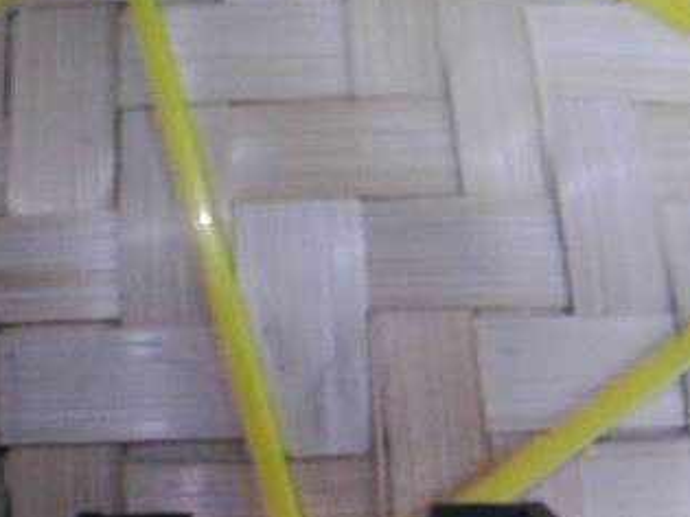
What depth does the camera see point [364, 237] at? -> Approx. 148 millimeters.
Along the viewing direction, how far away is the woven lid near [325, 266]? -> Approx. 147 millimeters.
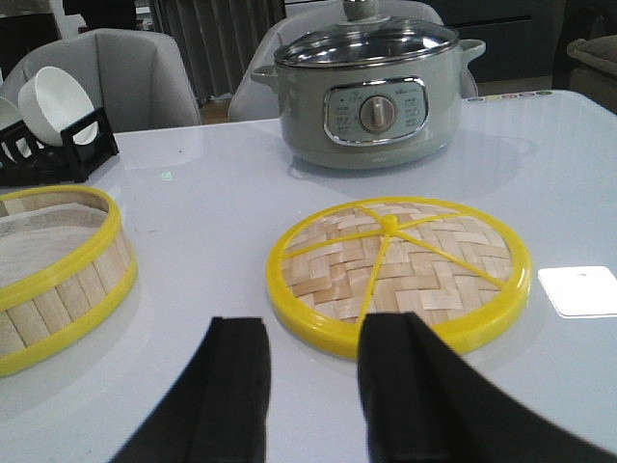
What depth does the camera see the flat woven lid near [401, 266] at? -> Approx. 368 millimeters.
Along the viewing direction, how far away is point [168, 242]? -> Approx. 517 millimeters.
